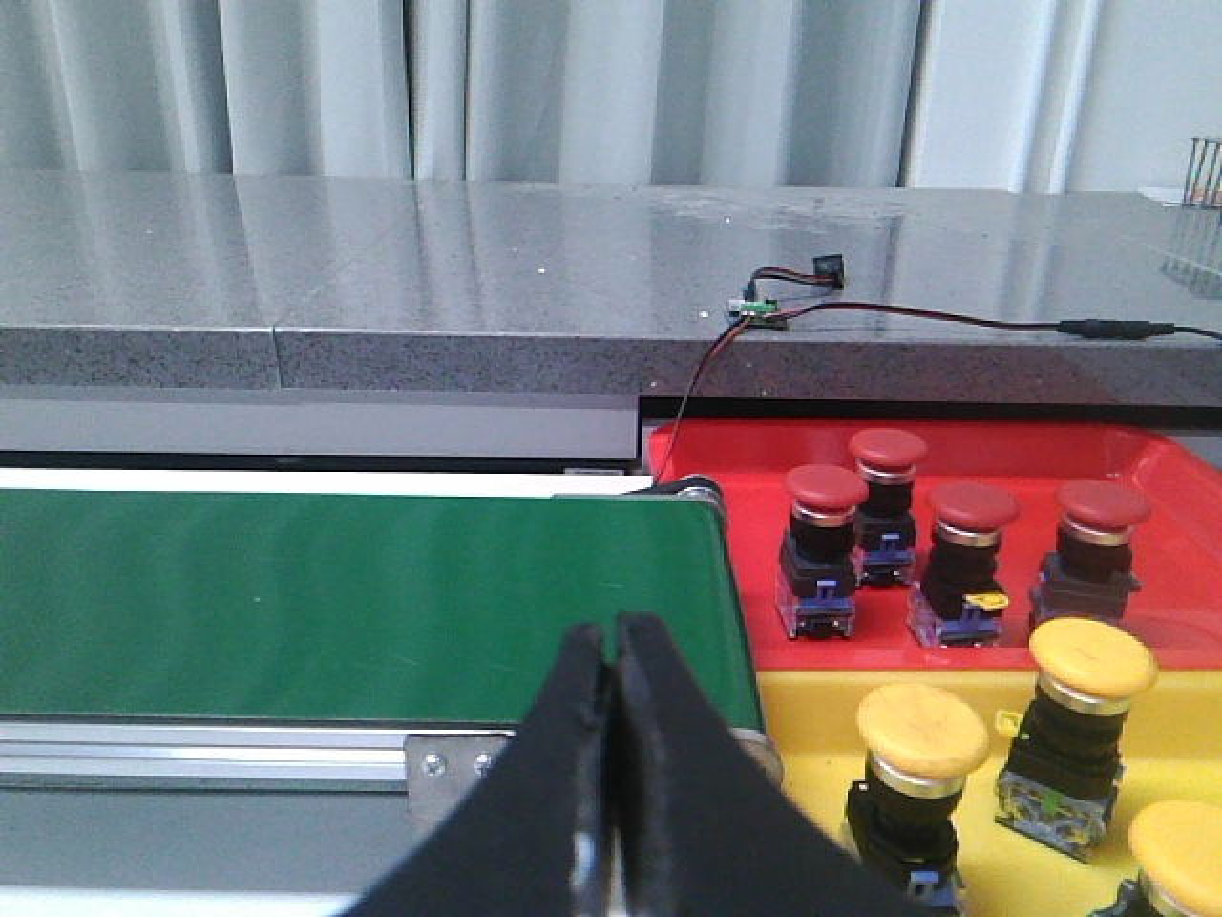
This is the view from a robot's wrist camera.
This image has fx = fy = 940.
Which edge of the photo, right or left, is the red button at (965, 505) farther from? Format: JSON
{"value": "left"}
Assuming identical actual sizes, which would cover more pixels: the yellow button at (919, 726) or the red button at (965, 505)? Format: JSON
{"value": "the yellow button"}
